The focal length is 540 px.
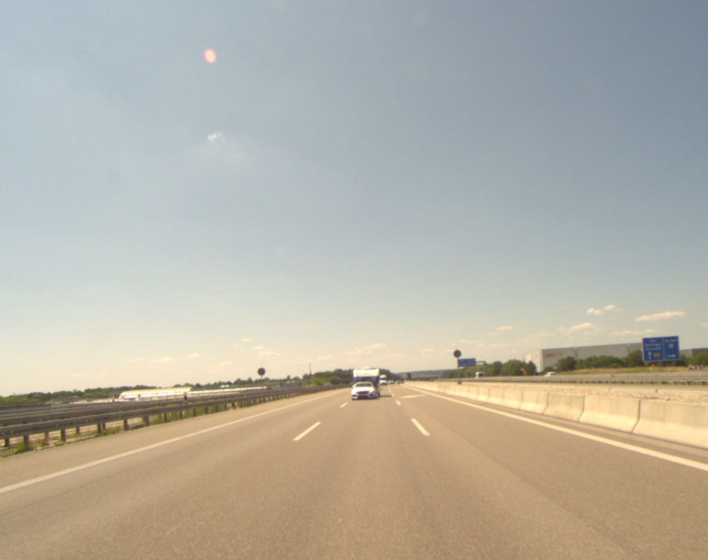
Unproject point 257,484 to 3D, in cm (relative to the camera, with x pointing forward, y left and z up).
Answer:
(852, 160, -334)

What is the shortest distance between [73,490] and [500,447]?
8.44 meters

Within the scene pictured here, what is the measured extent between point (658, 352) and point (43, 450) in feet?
256

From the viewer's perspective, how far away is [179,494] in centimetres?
804

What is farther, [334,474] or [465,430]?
[465,430]

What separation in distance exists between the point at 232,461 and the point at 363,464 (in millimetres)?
3041

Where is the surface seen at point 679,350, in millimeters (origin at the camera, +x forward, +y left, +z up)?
(73423, -45138, -9711)

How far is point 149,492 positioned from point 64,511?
4.33 feet

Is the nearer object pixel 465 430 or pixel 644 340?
pixel 465 430

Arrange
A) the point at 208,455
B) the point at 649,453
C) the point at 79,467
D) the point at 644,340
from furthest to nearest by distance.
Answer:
1. the point at 644,340
2. the point at 208,455
3. the point at 79,467
4. the point at 649,453

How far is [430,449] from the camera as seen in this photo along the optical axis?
38.9ft

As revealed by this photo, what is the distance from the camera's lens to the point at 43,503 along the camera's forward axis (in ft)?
25.6

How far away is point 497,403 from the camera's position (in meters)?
26.9

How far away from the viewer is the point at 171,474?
9797 millimetres

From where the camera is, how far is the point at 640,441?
1155 centimetres

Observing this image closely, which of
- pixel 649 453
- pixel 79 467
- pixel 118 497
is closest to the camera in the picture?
pixel 118 497

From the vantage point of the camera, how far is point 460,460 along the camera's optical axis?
394 inches

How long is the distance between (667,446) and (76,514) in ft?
35.7

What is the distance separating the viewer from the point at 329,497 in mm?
7253

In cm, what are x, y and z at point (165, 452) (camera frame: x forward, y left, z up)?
(1342, 481, -437)

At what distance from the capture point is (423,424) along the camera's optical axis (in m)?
18.3

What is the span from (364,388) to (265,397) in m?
8.62

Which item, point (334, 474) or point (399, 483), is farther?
point (334, 474)
